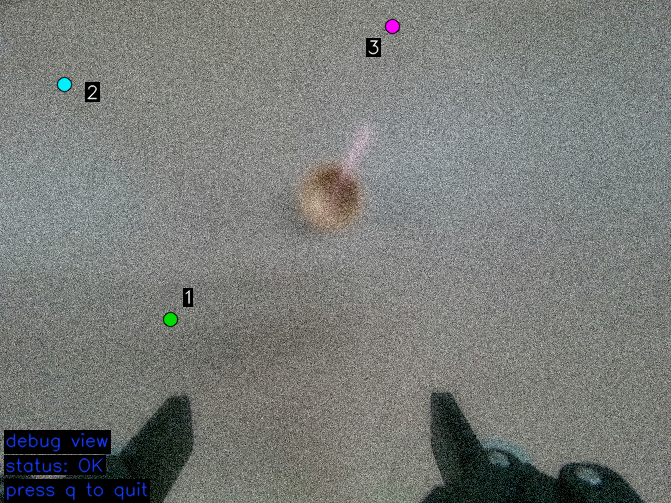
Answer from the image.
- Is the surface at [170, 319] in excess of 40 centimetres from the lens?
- yes
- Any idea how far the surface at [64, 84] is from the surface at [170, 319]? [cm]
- It's about 40.4 centimetres.
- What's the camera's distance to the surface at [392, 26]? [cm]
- The depth is 60.7 centimetres.
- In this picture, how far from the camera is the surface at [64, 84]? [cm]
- 62.8 centimetres or so.
